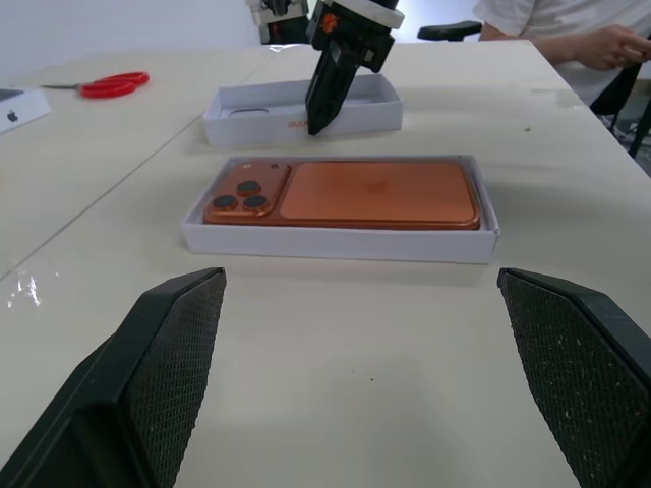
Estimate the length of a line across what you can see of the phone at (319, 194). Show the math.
Actual span ≈ 16.0 cm
Edges: (214, 194), (476, 194)
Span in the image = 476 − 214 = 262 px
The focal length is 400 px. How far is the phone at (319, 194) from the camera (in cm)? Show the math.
Depth = focal length × actual span ÷ span in the image = 400 × 16.0 ÷ 262 = 24.4 cm
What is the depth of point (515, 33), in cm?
96.9
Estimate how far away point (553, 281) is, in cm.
8.5
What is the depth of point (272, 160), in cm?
29.7
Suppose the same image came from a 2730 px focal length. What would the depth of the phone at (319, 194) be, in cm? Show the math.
Depth = focal length × actual span ÷ span in the image = 2730 × 16.0 ÷ 262 = 166.7 cm
